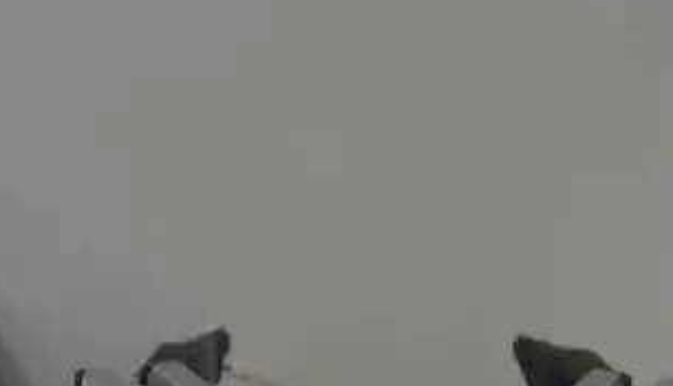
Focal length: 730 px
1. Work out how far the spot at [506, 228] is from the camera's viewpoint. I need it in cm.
67.4 cm.
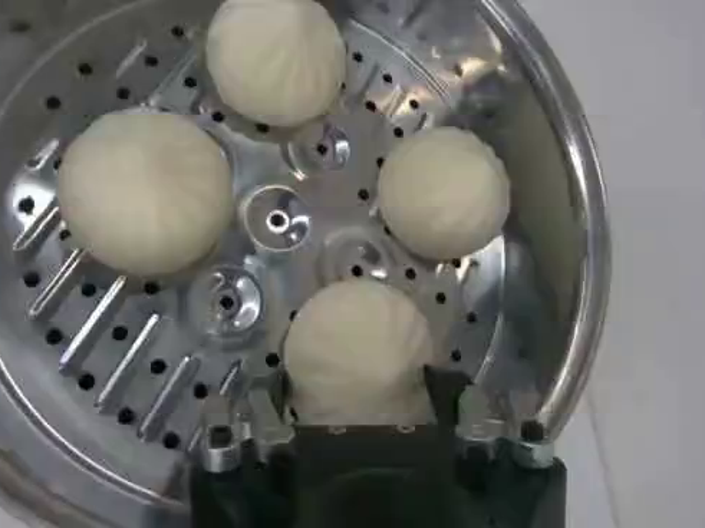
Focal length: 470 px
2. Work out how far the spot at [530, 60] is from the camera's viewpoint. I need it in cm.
23.9 cm.
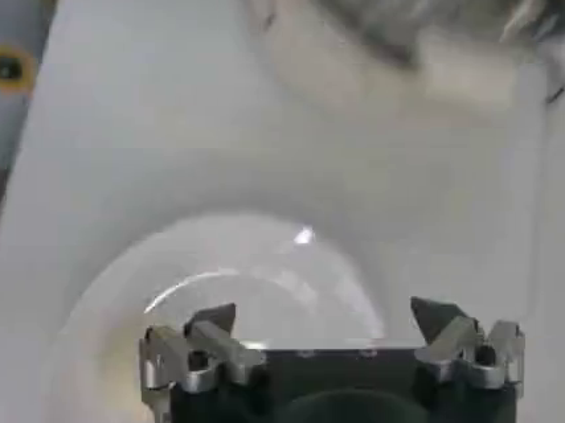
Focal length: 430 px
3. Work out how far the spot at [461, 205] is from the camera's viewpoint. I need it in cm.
51.3 cm.
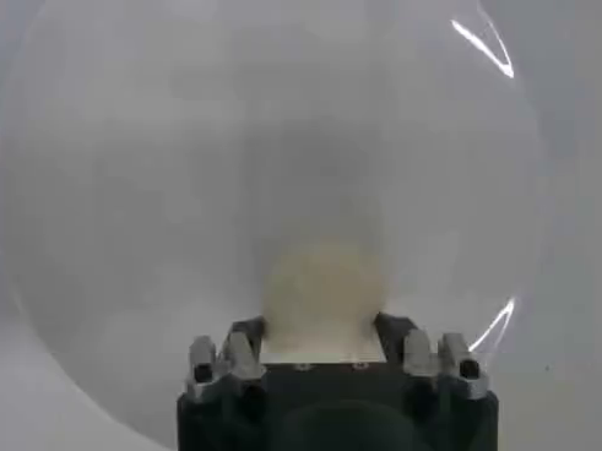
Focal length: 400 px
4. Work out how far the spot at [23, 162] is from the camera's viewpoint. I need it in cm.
19.1 cm.
